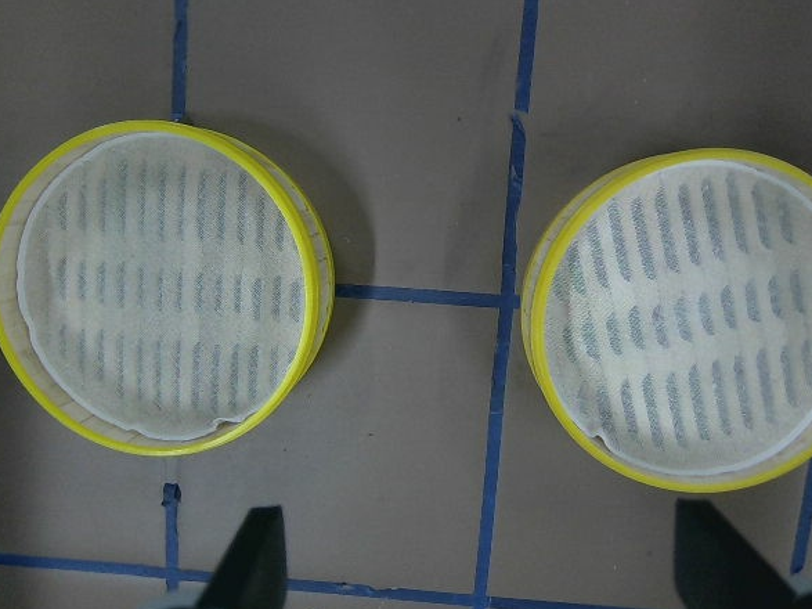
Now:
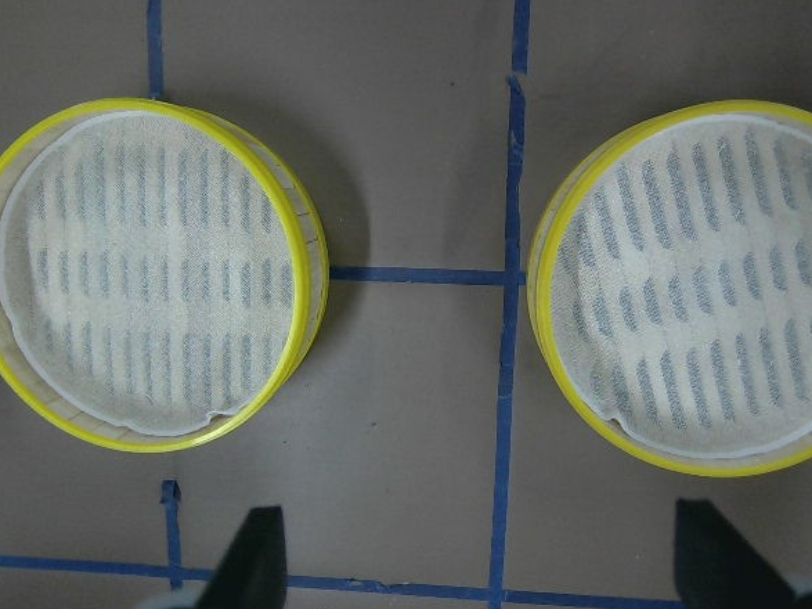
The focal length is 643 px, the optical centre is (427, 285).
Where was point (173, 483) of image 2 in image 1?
[175, 486]
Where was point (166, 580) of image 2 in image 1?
[162, 581]
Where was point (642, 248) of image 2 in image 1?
[629, 278]
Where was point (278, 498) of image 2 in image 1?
[277, 502]
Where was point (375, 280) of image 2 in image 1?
[378, 298]
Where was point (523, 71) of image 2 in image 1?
[525, 110]
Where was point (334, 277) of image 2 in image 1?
[339, 294]
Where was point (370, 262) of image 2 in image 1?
[373, 281]
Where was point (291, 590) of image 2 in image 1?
[288, 590]
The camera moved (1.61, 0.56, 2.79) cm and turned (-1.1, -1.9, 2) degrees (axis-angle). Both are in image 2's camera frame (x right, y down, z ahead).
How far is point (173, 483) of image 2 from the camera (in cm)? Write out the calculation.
In image 1: (175, 486)
Lens distortion: small
Corrected for the turn = (175, 486) rotated by (1.1, 1.9, -2) degrees = (207, 478)
Parallax in x = 207 - 173 = 34 px
Pixels from centre = 207 - 427 = -220 px
Depth = (focal length * move right - pixels from centre * move ahead) / parallax = (643 * 1.61 - (-220) * 2.79) / 34 = (1035.23 - (-613.8)) / 34 = 1649.03 / 34 = 48.5 cm
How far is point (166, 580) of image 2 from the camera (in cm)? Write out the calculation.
In image 1: (162, 581)
Lens distortion: small
Corrected for the turn = (162, 581) rotated by (1.1, 1.9, -2) degrees = (199, 571)
Parallax in x = 199 - 166 = 33 px
Pixels from centre = 199 - 427 = -228 px
Depth = (focal length * move right - pixels from centre * move ahead) / parallax = (643 * 1.61 - (-228) * 2.79) / 33 = (1035.23 - (-636.12)) / 33 = 1671.35 / 33 = 50.6 cm
